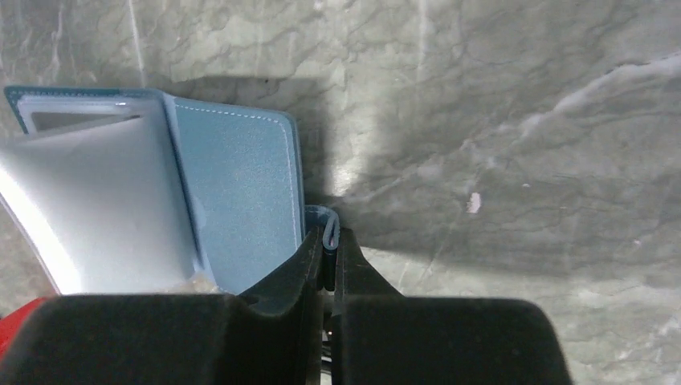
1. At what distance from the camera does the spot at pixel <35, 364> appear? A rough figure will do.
approx. 3 centimeters
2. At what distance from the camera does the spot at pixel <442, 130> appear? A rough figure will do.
approx. 12 centimeters
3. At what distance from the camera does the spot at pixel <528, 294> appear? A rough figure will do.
approx. 13 centimeters
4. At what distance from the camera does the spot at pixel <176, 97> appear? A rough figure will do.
approx. 15 centimeters
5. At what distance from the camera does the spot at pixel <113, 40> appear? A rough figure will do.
approx. 16 centimeters
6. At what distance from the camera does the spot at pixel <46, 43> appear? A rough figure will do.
approx. 17 centimeters
